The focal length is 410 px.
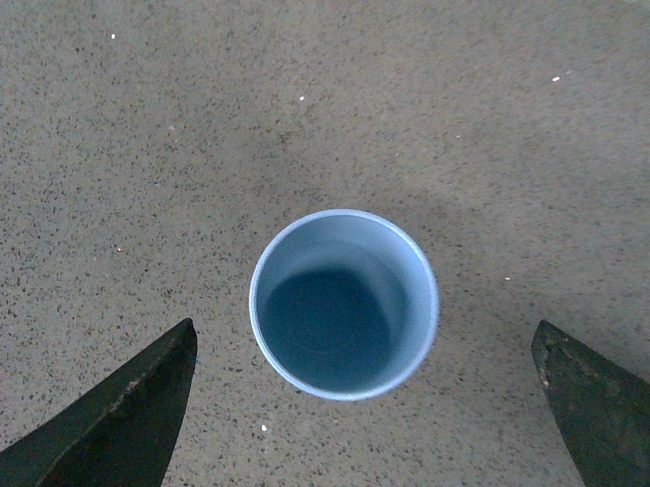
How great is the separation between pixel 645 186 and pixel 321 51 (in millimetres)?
279

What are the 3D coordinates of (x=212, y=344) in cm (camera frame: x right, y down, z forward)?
(-7.1, 6.0, 25.6)

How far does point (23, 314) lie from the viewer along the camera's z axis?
251 mm

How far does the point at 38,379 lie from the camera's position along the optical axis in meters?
0.241

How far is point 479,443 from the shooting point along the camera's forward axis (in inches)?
9.91

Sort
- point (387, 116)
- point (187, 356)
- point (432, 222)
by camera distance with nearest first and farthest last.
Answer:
point (187, 356)
point (432, 222)
point (387, 116)

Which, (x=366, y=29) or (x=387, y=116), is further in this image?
(x=366, y=29)

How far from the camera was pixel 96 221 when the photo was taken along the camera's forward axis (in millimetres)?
271

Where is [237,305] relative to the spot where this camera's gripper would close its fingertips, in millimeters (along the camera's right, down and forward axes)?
(-66, 15, 162)

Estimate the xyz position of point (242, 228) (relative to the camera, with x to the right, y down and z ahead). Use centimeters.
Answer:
(-5.6, -1.4, 27.8)

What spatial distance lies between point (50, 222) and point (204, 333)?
129 millimetres

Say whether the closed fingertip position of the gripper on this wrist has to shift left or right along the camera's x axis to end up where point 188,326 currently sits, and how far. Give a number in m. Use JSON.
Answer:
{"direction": "left", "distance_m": 0.042}

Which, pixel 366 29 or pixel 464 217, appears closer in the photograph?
pixel 464 217

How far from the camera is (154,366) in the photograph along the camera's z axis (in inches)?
3.11

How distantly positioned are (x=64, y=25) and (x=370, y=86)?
242 mm

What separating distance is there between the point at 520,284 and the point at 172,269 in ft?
0.784

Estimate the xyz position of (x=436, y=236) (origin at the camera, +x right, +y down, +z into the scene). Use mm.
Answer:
(80, -9, 289)

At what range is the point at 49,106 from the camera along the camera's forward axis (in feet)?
0.955

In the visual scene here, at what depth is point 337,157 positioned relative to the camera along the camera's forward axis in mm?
300

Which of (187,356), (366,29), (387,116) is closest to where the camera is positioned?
(187,356)

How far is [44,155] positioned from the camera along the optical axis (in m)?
0.280

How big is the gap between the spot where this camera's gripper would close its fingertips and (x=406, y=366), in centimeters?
6.5

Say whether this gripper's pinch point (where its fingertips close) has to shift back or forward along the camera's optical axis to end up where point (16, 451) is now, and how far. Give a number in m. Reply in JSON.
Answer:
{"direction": "back", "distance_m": 0.042}

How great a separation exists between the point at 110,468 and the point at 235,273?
20.5 centimetres

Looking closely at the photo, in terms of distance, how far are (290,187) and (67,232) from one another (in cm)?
15.2

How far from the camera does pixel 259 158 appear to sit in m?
0.294

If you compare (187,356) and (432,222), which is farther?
(432,222)
